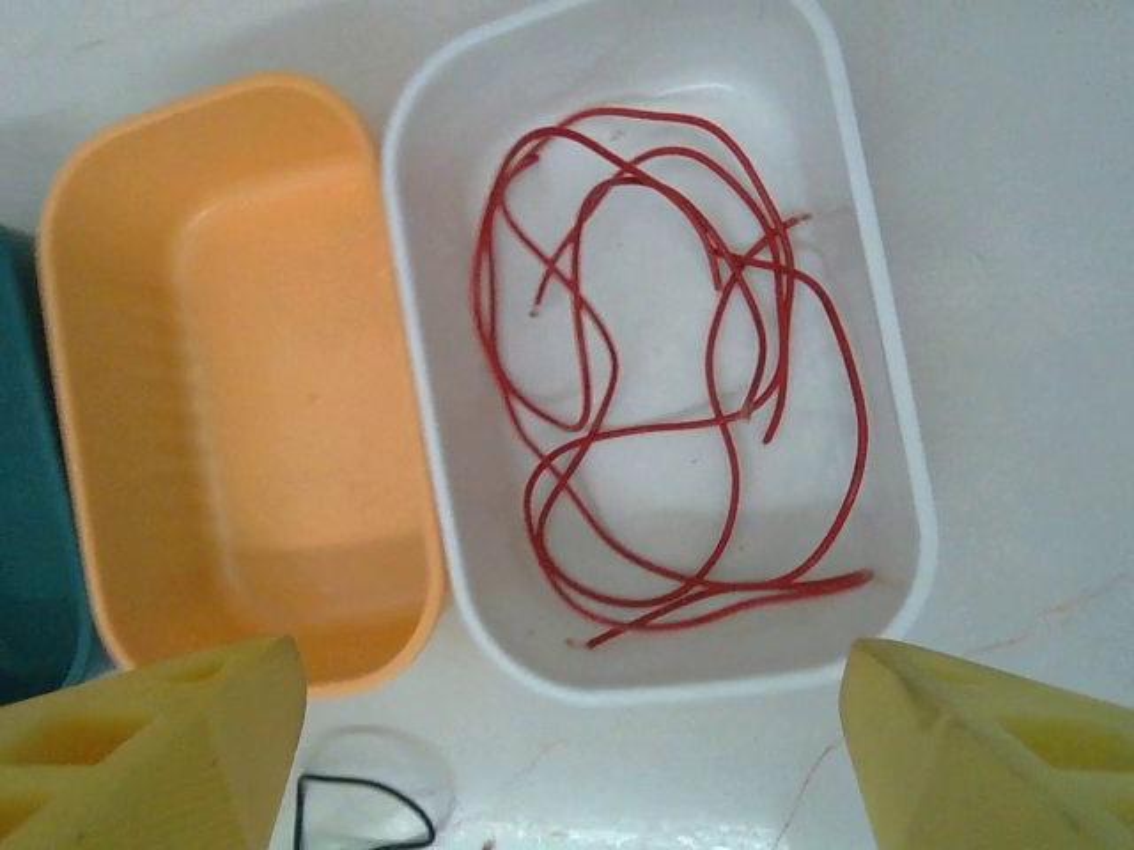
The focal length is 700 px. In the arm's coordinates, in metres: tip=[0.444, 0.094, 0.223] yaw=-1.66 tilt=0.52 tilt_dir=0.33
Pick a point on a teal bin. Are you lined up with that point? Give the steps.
Teal bin: at (45, 611)
Going straight down, the gripper lands at: (682, 508)
Error right in the picture: about -0.345 m
Error up in the picture: about -0.067 m
Picture right, in the arm's axes = (cos(yaw), sin(yaw)) = (cos(-1.66), sin(-1.66)) = (-0.089, -0.996)
Picture up, in the arm's axes = (-sin(yaw), cos(yaw)) = (0.996, -0.089)
Move = error right * picture right + error up * picture up = -0.345 * (-0.089, -0.996) + (-0.067) * (0.996, -0.089) = (-0.036, 0.350) m
Target = tip + move = (0.444, 0.094) + (-0.036, 0.350) = (0.408, 0.444) m
Distance to move = sqrt((-0.036)^2 + 0.350^2) = 0.352 m
Lined up (within 0.02 m)? 0.352 >= 0.02, so no
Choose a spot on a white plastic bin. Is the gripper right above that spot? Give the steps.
White plastic bin: at (753, 66)
Going straight down, the gripper lands at: (682, 508)
Error right in the picture: about 0.030 m
Error up in the picture: about 0.172 m
Picture right, in the arm's axes = (cos(yaw), sin(yaw)) = (cos(-1.66), sin(-1.66)) = (-0.089, -0.996)
Picture up, in the arm's axes = (-sin(yaw), cos(yaw)) = (0.996, -0.089)
Move = error right * picture right + error up * picture up = 0.030 * (-0.089, -0.996) + 0.172 * (0.996, -0.089) = (0.169, -0.045) m
Target = tip + move = (0.444, 0.094) + (0.169, -0.045) = (0.613, 0.049) m
Distance to move = sqrt(0.169^2 + (-0.045)^2) = 0.175 m
Lined up (within 0.02 m)? 0.175 >= 0.02, so no
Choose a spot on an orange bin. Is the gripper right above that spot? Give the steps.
Orange bin: at (231, 358)
Going straight down, the gripper lands at: (682, 508)
Error right in the picture: about -0.221 m
Error up in the picture: about 0.069 m
Picture right, in the arm's axes = (cos(yaw), sin(yaw)) = (cos(-1.66), sin(-1.66)) = (-0.089, -0.996)
Picture up, in the arm's axes = (-sin(yaw), cos(yaw)) = (0.996, -0.089)
Move = error right * picture right + error up * picture up = -0.221 * (-0.089, -0.996) + 0.069 * (0.996, -0.089) = (0.088, 0.214) m
Target = tip + move = (0.444, 0.094) + (0.088, 0.214) = (0.532, 0.308) m
Distance to move = sqrt(0.088^2 + 0.214^2) = 0.231 m
Lined up (within 0.02 m)? 0.231 >= 0.02, so no
